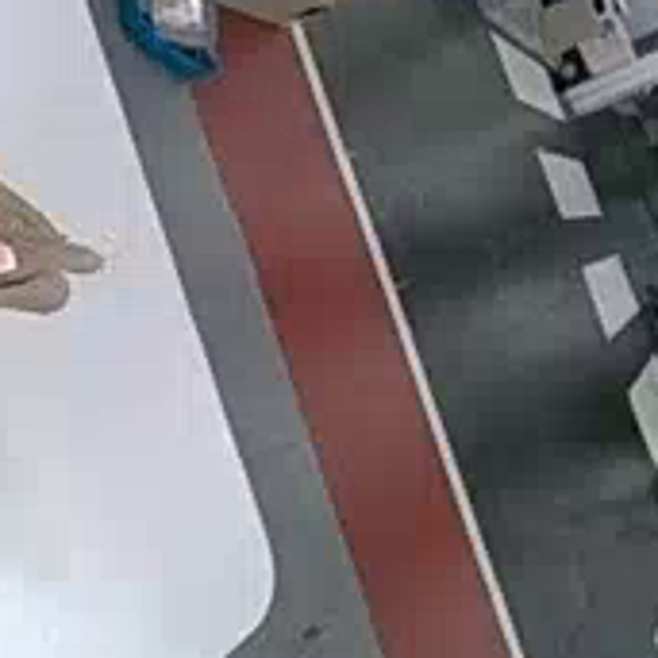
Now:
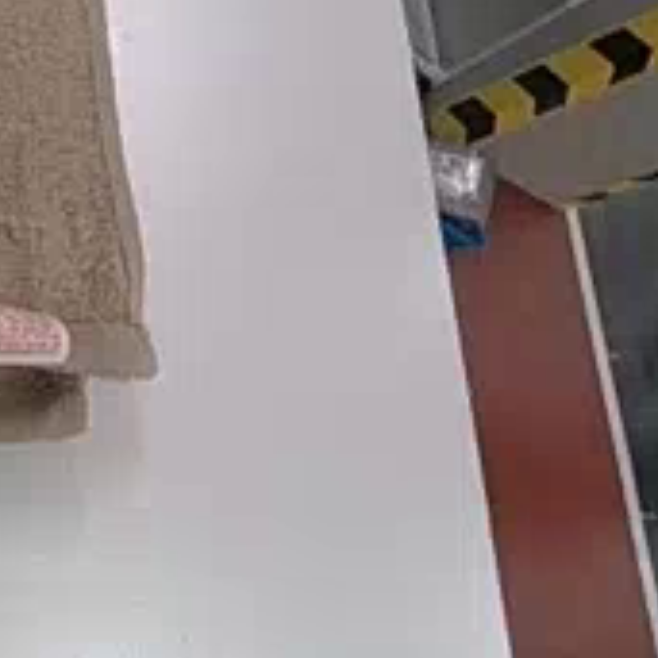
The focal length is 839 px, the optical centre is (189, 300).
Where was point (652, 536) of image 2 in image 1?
[405, 302]
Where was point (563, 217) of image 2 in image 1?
[289, 33]
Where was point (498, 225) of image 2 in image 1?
[228, 50]
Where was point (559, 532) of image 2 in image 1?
[328, 314]
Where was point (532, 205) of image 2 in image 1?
[257, 27]
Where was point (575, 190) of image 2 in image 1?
[290, 8]
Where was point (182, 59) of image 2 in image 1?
out of view
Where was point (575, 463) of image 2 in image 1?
[333, 253]
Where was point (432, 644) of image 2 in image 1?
[121, 300]
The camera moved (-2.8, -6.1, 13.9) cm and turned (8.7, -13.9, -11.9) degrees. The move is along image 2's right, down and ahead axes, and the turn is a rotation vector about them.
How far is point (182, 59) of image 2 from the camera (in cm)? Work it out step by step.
Match in image 1: out of view, so can't triangulate
Depth ≈ 32.2 cm
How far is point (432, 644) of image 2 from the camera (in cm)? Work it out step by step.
Match in image 1: (121, 300)
Lens distortion: small
With the camera's turn undone = (121, 300) rotated by (-8.7, 13.9, 11.9) degrees = (313, 436)
Disparity in y = 436 − 644 = -208 px
Pixels from centre = 436 − 300 = 136 px
Depth = (focal length × move down − pixels from centre × move ahead) ÷ disparity = (839 × (-6.1) − 136 × 13.9) ÷ (-208) = (-5117.9 − 1890.4) ÷ (-208) = -7008.3 ÷ (-208) = 33.7 cm
